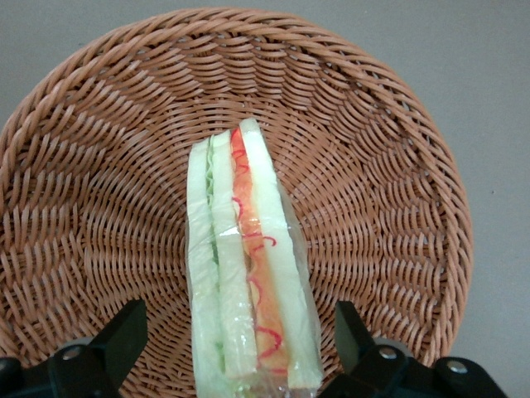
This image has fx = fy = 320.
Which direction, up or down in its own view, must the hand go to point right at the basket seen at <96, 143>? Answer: Up.
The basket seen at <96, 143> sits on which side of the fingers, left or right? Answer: Left.
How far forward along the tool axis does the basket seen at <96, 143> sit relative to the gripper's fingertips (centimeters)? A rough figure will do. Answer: Approximately 6 centimetres.
